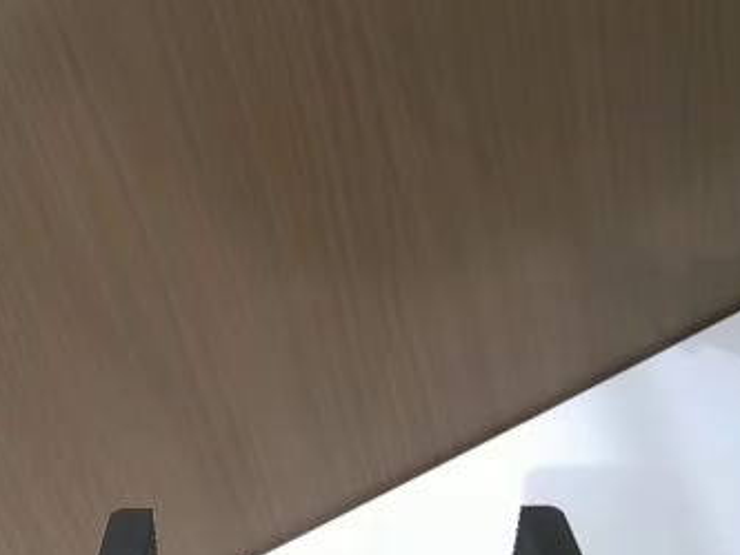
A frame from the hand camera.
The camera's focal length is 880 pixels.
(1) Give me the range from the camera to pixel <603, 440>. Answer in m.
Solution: 0.444
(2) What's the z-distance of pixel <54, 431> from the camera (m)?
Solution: 0.357
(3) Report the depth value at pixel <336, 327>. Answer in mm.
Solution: 412
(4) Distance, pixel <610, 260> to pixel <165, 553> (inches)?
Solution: 10.9
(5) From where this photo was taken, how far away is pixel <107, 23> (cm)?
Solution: 33.5
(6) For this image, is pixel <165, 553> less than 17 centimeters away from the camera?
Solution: No.
